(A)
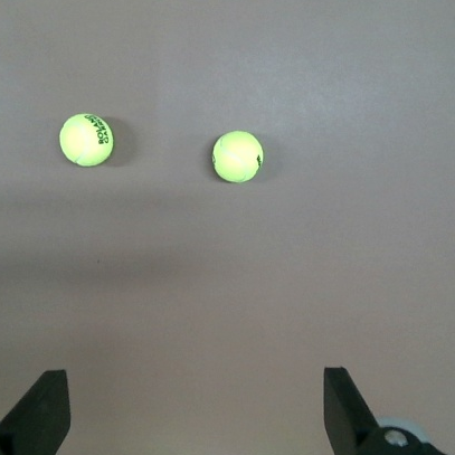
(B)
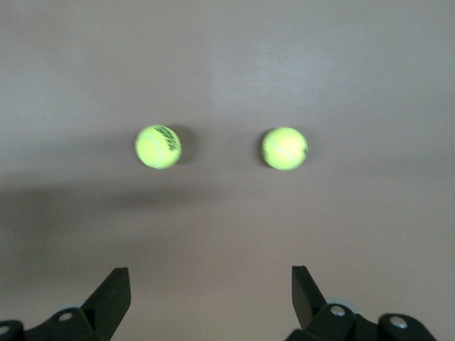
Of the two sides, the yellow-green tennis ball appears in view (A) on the left.
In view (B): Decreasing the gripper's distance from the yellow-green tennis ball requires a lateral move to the left.
